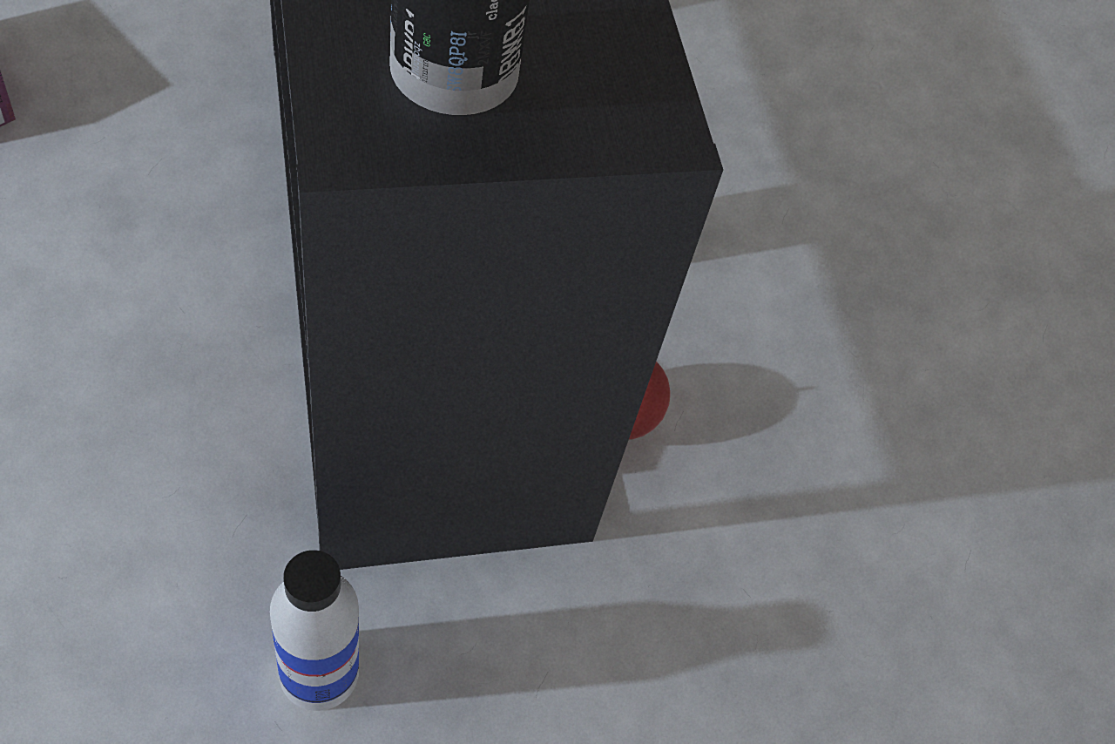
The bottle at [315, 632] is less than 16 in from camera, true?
No
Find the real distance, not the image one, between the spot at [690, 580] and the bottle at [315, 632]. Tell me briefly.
approx 11.1 in
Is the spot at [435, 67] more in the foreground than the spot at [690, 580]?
Yes
